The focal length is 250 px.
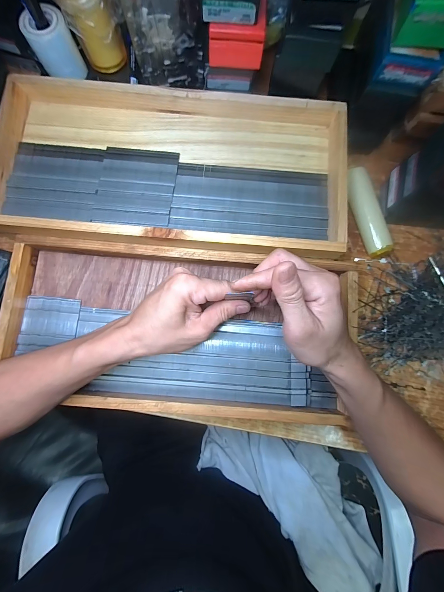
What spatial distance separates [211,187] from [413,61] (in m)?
0.250

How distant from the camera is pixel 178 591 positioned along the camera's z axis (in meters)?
0.223

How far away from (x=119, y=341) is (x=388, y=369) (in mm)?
335

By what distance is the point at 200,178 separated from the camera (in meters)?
0.334

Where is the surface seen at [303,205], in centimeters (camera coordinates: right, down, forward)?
(10.5, -11.7, 32.9)

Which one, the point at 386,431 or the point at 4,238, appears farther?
the point at 4,238

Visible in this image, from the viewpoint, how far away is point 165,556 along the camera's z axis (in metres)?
0.265

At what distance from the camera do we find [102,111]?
0.343m

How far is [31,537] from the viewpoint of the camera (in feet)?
1.257

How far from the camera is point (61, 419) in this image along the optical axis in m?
0.670

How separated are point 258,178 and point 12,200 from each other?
1.035 feet

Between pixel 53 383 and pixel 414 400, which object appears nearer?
pixel 53 383

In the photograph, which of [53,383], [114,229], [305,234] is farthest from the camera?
[305,234]

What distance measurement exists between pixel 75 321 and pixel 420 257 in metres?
0.482

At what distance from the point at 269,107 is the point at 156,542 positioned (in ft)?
1.765

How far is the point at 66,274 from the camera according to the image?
0.342 metres

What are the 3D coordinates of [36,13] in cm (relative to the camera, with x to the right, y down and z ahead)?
(-21.5, -32.8, 29.4)

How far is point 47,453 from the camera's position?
645mm

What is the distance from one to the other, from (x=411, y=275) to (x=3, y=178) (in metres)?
0.545

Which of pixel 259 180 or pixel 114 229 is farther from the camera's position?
pixel 259 180

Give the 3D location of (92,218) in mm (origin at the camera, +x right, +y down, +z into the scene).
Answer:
(-161, -98, 317)

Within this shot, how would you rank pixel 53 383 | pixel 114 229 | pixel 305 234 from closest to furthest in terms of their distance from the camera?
pixel 53 383 < pixel 114 229 < pixel 305 234

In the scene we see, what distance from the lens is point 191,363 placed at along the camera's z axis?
1.074 feet
